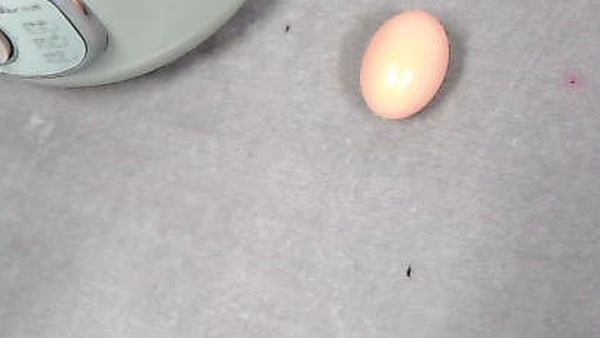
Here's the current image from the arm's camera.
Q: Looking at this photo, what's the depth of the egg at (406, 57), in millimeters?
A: Estimated at 341 millimeters.
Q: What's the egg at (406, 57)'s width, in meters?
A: 0.042 meters
